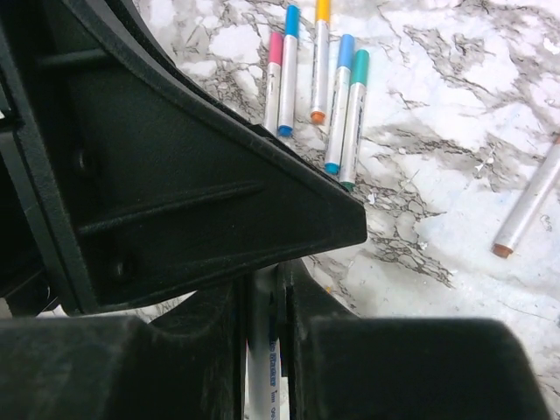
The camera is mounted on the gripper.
Does the spot at [273, 284] sit beyond the 5 cm mark from the camera?
A) No
B) Yes
Answer:
B
How far away from the viewer does the spot at [342, 66] sit?
A) 49.0 cm
B) 29.6 cm
Answer:
B
Quick one: depth of the spot at [246, 227]?
A) 9.9 cm
B) 6.2 cm
Answer:
A
